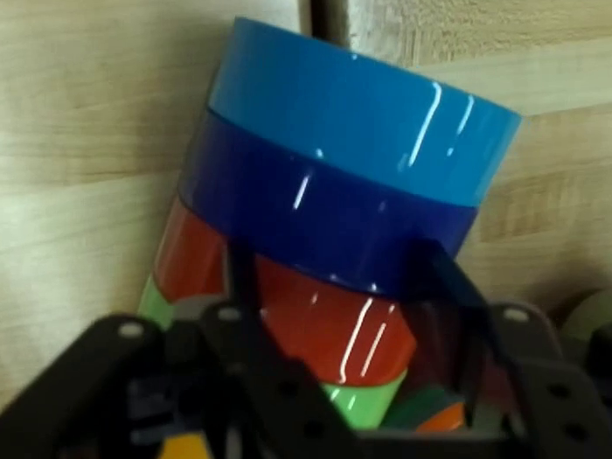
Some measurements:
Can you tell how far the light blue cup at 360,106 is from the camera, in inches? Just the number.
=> 6.4
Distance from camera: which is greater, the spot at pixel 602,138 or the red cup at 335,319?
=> spot at pixel 602,138
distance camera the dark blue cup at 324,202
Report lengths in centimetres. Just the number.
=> 16.5
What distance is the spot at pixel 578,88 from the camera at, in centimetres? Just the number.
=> 27.3
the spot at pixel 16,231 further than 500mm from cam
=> no
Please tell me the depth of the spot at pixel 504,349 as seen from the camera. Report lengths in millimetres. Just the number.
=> 124
